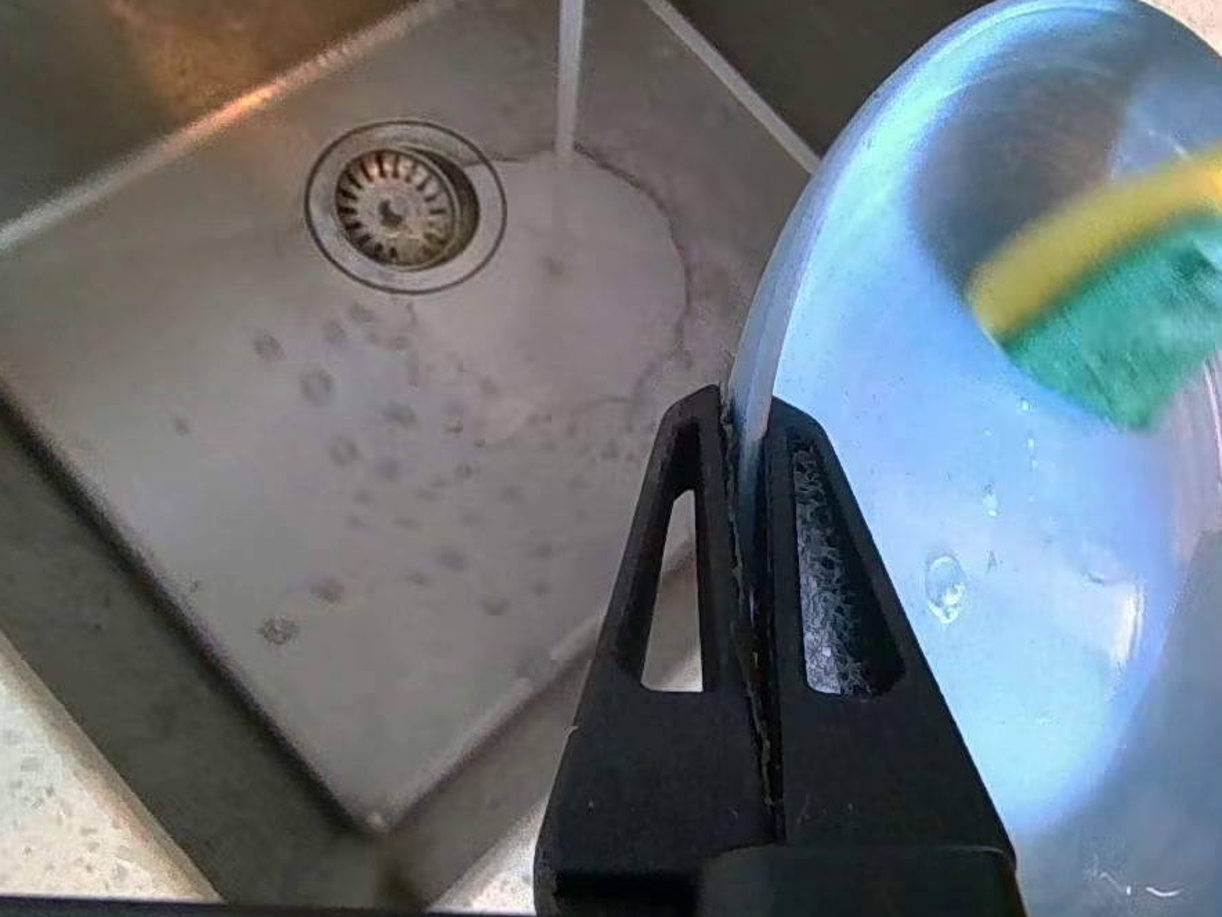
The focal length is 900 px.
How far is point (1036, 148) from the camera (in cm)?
18.2
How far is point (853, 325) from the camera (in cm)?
16.6
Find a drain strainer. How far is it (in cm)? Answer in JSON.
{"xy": [402, 184], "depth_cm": 58.8}
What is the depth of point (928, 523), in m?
0.180
